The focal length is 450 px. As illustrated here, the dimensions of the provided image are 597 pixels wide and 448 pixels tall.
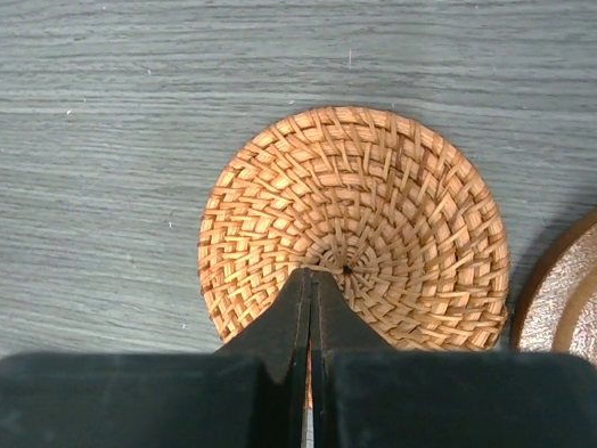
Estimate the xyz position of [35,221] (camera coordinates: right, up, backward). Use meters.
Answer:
(-0.110, 0.001, -0.191)

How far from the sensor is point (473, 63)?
0.132 m

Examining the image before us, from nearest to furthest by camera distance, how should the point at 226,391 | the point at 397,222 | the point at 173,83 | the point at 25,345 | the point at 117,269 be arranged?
the point at 226,391, the point at 397,222, the point at 173,83, the point at 117,269, the point at 25,345

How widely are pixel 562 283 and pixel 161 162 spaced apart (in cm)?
14.0

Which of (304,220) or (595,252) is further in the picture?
(304,220)

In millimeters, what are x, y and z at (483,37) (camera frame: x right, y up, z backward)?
(55, 55, -130)

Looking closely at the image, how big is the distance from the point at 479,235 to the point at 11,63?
0.187m

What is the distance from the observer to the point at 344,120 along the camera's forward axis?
0.464ft

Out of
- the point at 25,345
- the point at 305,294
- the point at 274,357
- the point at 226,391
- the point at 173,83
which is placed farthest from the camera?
the point at 25,345

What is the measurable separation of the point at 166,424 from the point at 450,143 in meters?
0.126

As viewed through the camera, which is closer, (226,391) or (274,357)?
(226,391)

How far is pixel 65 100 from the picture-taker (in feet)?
0.578

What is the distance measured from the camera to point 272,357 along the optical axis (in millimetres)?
78

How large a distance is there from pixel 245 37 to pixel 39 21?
85 millimetres

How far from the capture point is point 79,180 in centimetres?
18.1

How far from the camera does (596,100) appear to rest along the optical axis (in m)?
0.124

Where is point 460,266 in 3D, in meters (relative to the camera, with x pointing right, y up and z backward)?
(0.051, -0.013, -0.137)

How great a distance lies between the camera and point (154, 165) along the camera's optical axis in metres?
0.170

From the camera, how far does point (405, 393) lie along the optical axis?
3.2cm

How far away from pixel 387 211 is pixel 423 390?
112mm

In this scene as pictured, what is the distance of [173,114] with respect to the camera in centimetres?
16.4

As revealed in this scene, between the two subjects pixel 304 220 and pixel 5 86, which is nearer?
pixel 304 220

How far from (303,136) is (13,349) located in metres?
0.169
